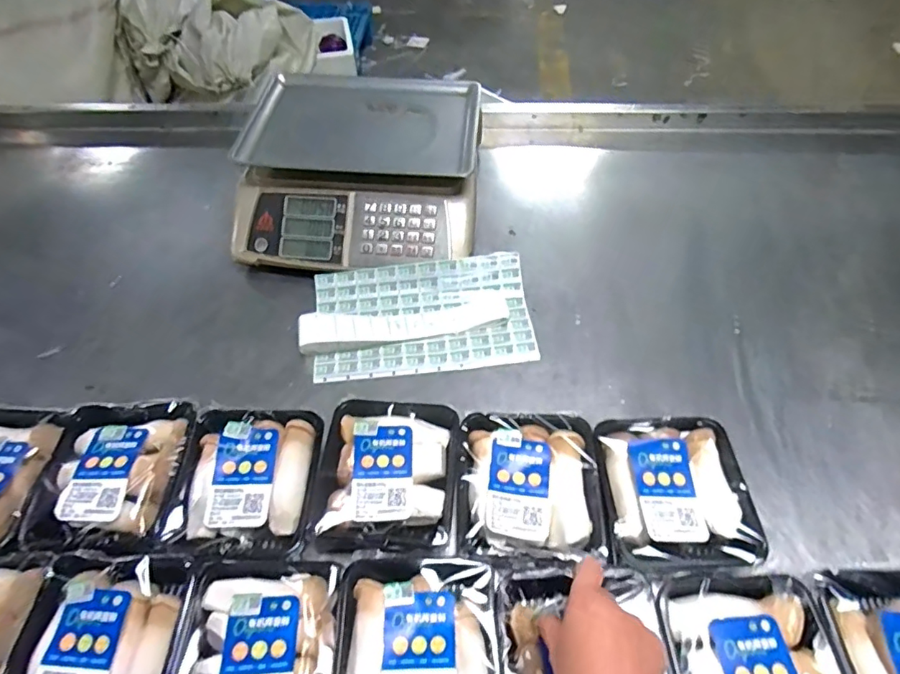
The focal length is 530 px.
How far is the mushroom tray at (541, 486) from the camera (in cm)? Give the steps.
Opposite edges: (456, 492), (601, 492)
Physical size ≈ 14.8 cm
Size in the image = 601 - 456 = 145 px
Distance = focal length × physical size / size in the image = 530 × 14.8 / 145 = 54.1 cm
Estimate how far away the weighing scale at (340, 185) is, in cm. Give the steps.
Opposite edges: (230, 154), (478, 154)
Physical size ≈ 38.2 cm
Size in the image = 478 - 230 = 248 px
Distance = focal length × physical size / size in the image = 530 × 38.2 / 248 = 81.6 cm
